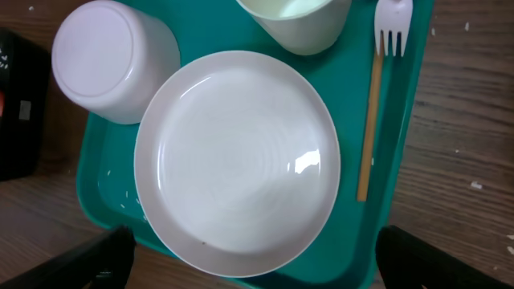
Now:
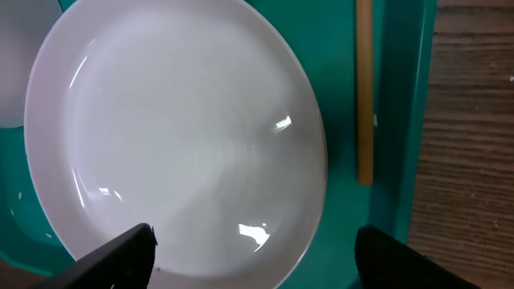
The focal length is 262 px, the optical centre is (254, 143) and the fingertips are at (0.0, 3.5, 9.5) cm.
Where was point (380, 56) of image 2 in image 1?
[380, 123]
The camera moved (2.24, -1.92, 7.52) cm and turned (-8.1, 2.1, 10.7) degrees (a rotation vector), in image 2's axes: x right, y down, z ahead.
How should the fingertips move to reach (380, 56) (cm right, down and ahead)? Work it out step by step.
In image 1: (380, 123)
Lens distortion: small
Without the rotation = (380, 123) rotated by (8.1, -2.1, -10.7) degrees = (362, 63)
Parallax in x = 362 - 380 = -18 px
Pixels from centre = 362 - 254 = 108 px
Depth = (focal length * move right - pixels from centre * move ahead) / parallax = (262 * 2.24 - 108 * 7.52) / (-18) = (586.88 - 812.16) / (-18) = -225.28 / (-18) = 12.5 cm
Right of the camera = (x - centre x) * depth / focal length = (380 - 254) * 12.5 / 262 = 6.0 cm
Down from the camera = (y - centre y) * depth / focal length = (56 - 143) * 12.5 / 262 = -4.2 cm
Offset = (right, down, depth) - fingertips = (6.0, -4.2, 12.5) - (0.0, 3.5, 9.5) = (6.0, -7.7, 3.0) cm
Between the fingers? no
